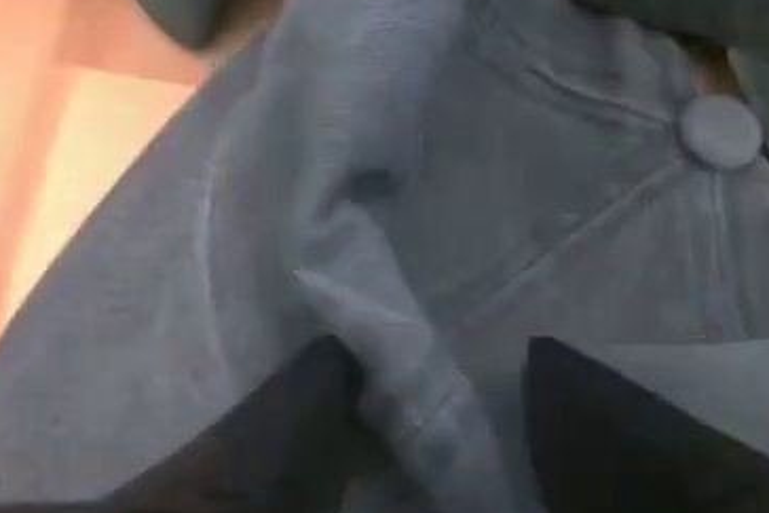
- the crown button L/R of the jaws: Right
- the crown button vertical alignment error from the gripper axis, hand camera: Up: 27mm
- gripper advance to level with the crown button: 56mm
